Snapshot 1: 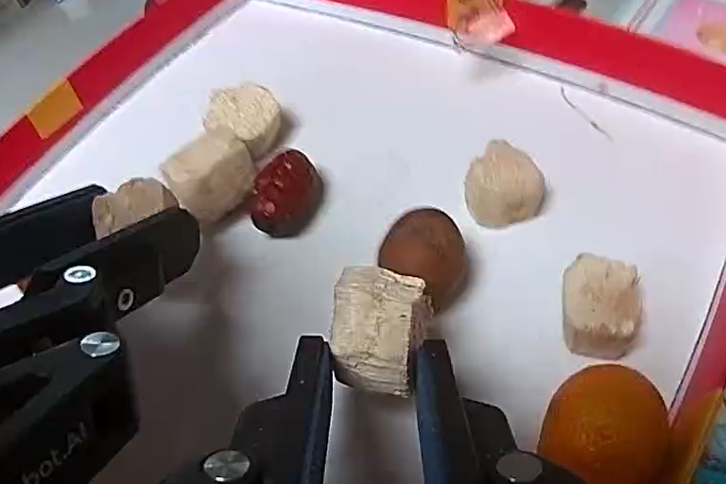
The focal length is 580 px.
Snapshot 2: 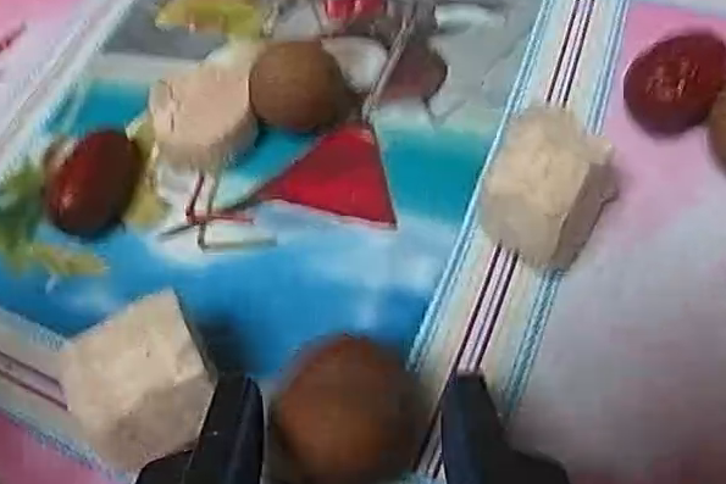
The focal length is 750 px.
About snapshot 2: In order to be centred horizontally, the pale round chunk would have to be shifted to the right.
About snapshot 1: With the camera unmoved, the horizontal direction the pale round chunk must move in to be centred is left.
